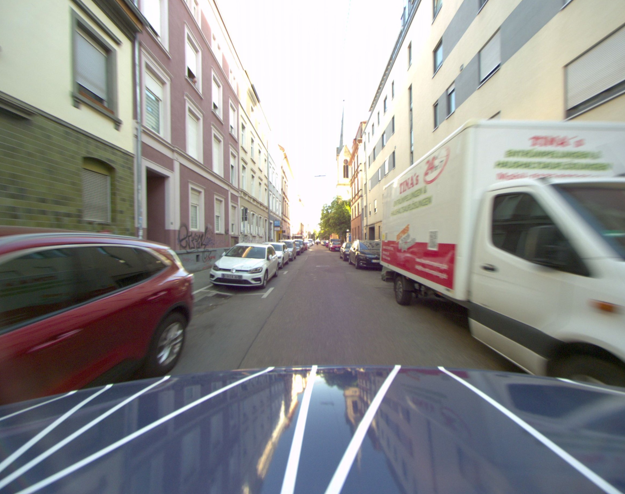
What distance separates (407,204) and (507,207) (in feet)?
8.72

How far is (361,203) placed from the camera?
34.5 meters

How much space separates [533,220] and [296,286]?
7.60 metres

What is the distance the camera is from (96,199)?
6604 mm

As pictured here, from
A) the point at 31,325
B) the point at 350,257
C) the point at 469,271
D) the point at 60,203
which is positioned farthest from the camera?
the point at 350,257

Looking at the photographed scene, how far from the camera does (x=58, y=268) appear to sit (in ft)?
6.15

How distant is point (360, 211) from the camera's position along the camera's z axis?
34.6 m

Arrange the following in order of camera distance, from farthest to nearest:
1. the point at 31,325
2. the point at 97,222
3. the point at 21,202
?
the point at 97,222 > the point at 21,202 > the point at 31,325

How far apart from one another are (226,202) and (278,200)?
20236 millimetres

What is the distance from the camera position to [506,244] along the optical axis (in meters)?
2.82

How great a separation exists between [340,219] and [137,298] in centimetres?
5402

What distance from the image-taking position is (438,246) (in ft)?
12.4

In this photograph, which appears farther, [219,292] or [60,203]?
[219,292]

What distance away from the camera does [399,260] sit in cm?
564

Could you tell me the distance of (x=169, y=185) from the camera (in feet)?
32.2

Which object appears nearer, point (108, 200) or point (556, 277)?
point (556, 277)

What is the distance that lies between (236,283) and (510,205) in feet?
22.1

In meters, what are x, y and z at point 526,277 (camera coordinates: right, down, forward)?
(2.03, 0.29, 2.31)

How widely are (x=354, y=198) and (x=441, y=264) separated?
126ft

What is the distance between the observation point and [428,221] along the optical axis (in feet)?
13.8

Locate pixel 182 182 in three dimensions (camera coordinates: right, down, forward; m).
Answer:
(-5.44, -2.68, 10.30)

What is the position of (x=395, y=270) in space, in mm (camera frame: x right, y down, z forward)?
(2005, 570, 5932)

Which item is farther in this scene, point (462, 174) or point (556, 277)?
point (462, 174)
